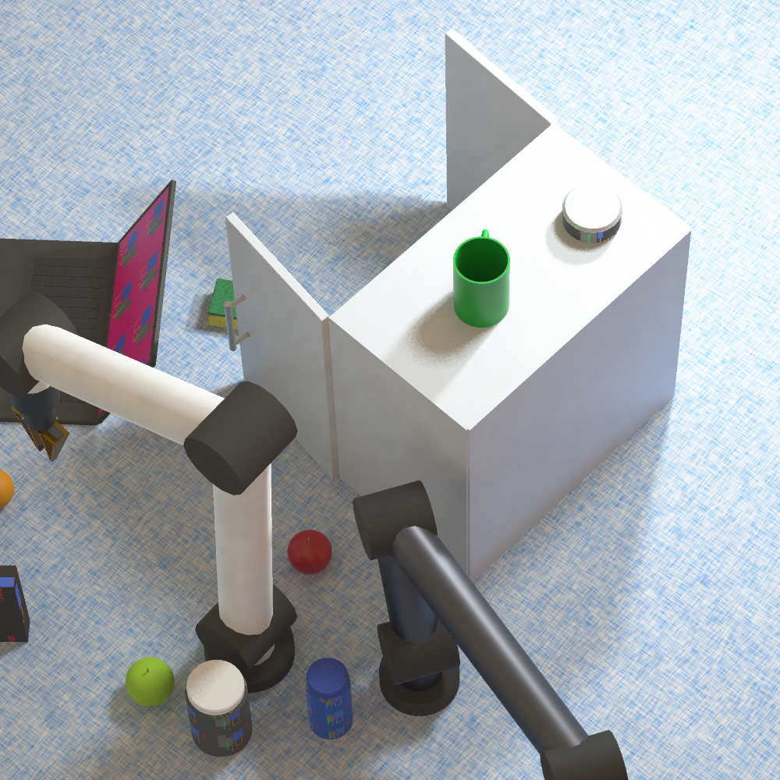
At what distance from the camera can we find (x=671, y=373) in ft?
16.024

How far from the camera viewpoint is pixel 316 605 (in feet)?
15.687

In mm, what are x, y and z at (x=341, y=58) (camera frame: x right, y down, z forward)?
(-80, -544, 5308)

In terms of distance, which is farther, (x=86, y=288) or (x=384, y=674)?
(x=86, y=288)

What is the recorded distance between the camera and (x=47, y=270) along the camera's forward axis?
508.7cm

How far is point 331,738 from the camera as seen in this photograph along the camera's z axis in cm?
465.8

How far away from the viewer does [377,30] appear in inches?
210.09

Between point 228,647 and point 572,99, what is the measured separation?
118.1cm

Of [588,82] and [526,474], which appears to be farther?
[588,82]

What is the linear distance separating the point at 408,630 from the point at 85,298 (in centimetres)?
85.6

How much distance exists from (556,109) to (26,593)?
3.913ft

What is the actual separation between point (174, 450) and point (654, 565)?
2.464 ft

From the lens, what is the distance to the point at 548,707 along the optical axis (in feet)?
14.293

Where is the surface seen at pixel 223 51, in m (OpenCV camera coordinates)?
(-0.274, -0.557, 5.320)

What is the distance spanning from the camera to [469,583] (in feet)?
14.553

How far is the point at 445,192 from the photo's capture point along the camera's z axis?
5164 mm

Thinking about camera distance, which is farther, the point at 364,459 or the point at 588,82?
the point at 588,82

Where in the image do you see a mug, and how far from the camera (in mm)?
[481,281], 4532 mm
